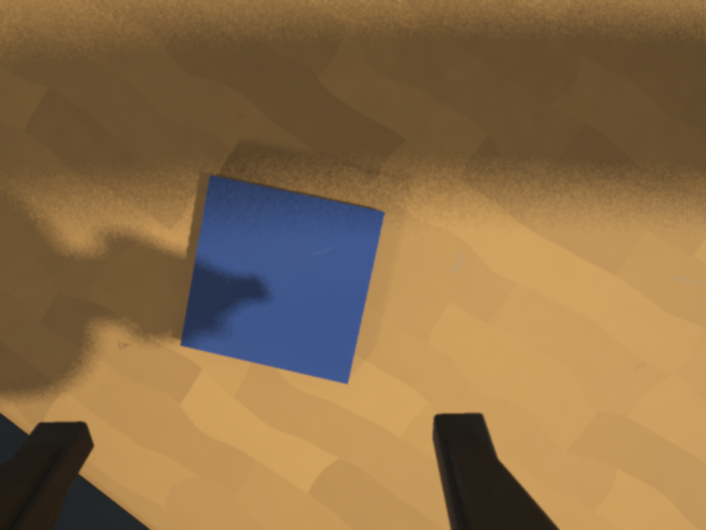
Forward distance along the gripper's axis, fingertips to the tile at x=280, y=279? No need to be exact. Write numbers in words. Seven centimetres
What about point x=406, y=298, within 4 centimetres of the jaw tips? No
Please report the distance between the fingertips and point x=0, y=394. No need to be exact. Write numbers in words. Thirteen centimetres
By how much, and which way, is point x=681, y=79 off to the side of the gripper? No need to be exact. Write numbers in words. Twelve centimetres right
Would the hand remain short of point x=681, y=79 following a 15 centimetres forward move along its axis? No
